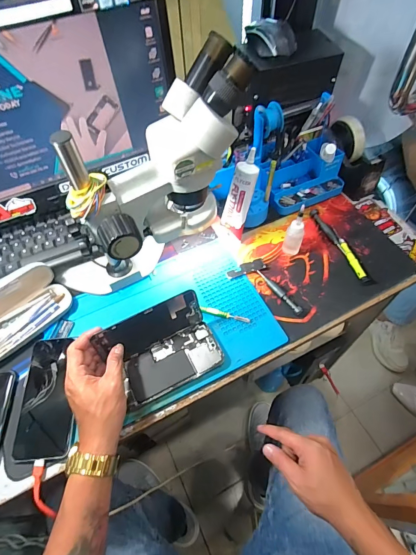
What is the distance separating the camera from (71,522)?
35.5 centimetres

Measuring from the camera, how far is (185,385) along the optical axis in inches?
18.53

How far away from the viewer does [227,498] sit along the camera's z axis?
3.245ft

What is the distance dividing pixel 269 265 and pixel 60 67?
419mm

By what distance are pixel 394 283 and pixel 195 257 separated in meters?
0.346

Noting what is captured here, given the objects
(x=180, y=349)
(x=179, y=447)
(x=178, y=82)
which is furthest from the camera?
(x=179, y=447)

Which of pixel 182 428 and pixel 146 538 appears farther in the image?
pixel 182 428

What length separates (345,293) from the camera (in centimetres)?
54.0

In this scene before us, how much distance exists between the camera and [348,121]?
25.01 inches

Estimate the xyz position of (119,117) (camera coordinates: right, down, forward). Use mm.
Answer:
(-134, -242, 492)

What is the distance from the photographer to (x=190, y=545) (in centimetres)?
88.2

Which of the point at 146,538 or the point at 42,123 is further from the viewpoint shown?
the point at 146,538

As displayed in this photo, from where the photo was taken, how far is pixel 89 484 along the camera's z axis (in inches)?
14.58

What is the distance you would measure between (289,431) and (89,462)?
0.255 m

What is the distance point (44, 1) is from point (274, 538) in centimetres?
78.9

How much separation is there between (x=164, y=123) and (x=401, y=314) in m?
0.996

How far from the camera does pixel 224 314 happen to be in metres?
0.526

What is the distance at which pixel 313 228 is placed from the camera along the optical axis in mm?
622

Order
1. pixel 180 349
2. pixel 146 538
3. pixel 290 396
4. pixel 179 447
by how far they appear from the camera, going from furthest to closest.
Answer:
pixel 179 447 > pixel 290 396 > pixel 146 538 > pixel 180 349

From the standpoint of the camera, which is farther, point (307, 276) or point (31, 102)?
point (307, 276)

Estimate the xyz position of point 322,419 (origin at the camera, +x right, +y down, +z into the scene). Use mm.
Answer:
(214, 265, 608)

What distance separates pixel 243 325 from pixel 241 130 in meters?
0.366

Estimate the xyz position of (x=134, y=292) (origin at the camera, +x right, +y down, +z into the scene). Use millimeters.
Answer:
(-126, 26, 559)
